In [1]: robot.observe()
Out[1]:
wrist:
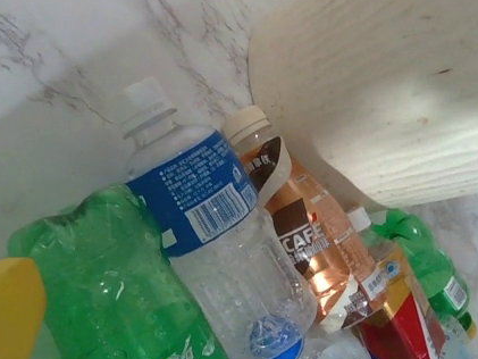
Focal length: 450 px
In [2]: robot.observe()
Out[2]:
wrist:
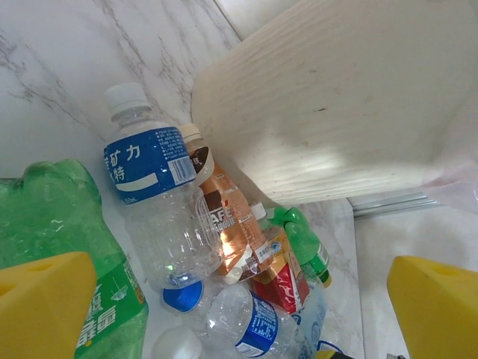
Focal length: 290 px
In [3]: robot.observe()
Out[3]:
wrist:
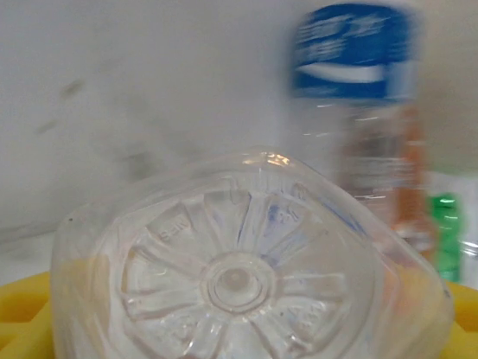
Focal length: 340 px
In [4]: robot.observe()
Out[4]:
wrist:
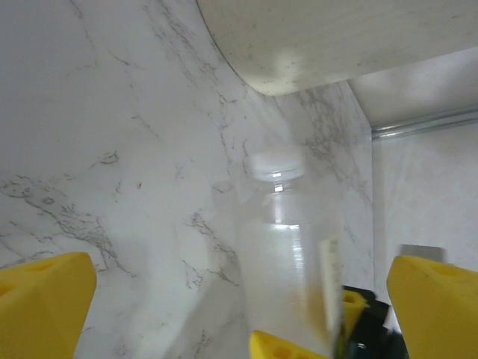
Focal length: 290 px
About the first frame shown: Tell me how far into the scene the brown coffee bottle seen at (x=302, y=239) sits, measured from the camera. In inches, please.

About 11.7 in

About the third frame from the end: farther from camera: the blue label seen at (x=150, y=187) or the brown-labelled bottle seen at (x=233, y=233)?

The brown-labelled bottle

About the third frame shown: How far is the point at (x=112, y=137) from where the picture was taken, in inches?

About 5.4 in

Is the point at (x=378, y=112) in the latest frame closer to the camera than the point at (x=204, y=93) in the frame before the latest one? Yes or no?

No

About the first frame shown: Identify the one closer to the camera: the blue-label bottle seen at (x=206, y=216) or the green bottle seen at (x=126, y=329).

The green bottle

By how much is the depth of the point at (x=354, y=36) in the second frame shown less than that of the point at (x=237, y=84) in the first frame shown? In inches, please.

4.9 in

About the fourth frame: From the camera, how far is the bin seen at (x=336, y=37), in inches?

About 9.5 in

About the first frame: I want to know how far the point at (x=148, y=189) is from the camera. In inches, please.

About 8.7 in

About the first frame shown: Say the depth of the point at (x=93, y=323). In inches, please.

About 7.0 in

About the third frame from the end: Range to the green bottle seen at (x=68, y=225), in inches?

About 6.1 in

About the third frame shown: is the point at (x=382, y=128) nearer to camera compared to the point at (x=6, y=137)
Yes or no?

No

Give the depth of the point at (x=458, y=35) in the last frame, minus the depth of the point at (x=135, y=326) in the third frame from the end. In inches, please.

2.0 in

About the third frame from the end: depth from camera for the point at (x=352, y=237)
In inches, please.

About 31.2 in

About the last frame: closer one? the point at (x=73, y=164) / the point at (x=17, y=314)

The point at (x=17, y=314)

